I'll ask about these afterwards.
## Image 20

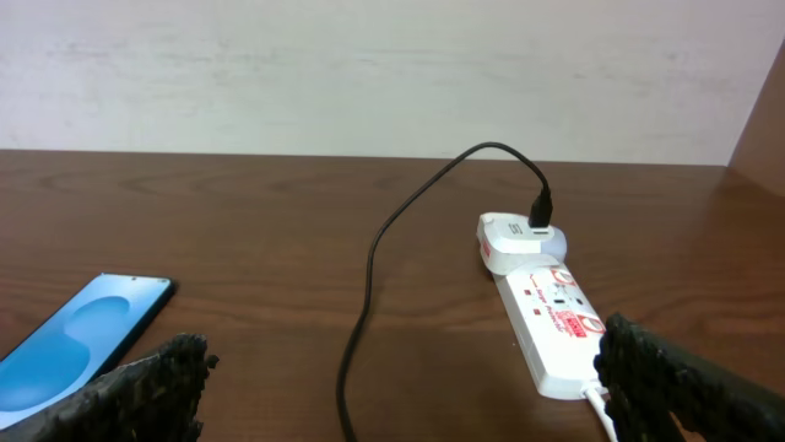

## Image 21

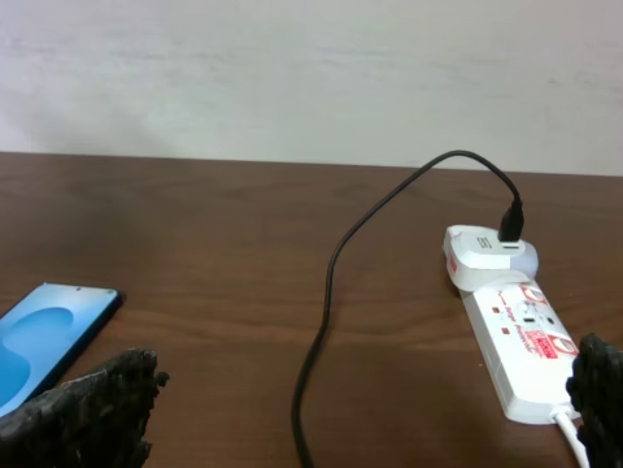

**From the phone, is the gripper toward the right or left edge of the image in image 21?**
right

